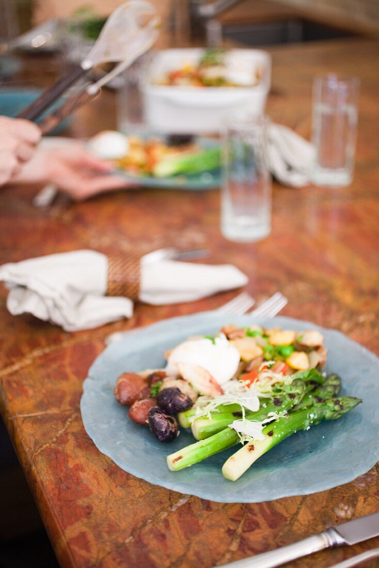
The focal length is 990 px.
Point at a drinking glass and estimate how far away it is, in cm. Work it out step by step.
Position in the image: (246, 180)
Endpoints: (245, 242), (246, 115)
Apparent size = √((246 - 245)² + (242 - 115)²) = 127 px
Real size ≈ 16.2 cm
Distance from the camera = focal length · real size / apparent size = 990 · 16.2 / 127 = 126.3 cm
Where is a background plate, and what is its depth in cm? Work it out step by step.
Position in the image: (179, 179)
Endpoints: (118, 175), (220, 172)
Apparent size = √((220 - 118)² + (175 - 172)²) = 102 px
Real size ≈ 14.4 cm
Distance from the camera = focal length · real size / apparent size = 990 · 14.4 / 102 = 139.8 cm
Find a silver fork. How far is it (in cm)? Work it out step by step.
Position in the image: (225, 309)
Endpoints: (104, 340), (254, 300)
Apparent size = √((254 - 104)² + (340 - 300)²) = 155 px
Real size ≈ 17.3 cm
Distance from the camera = focal length · real size / apparent size = 990 · 17.3 / 155 = 110.5 cm
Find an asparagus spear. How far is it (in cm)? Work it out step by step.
Position in the image: (231, 415)
Endpoints: (191, 429), (340, 382)
Apparent size = √((340 - 191)² + (429 - 382)²) = 156 px
Real size ≈ 14.4 cm
Distance from the camera = focal length · real size / apparent size = 990 · 14.4 / 156 = 91.4 cm
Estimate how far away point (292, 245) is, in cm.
125.4
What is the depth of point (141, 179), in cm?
140.1
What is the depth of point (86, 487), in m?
0.885
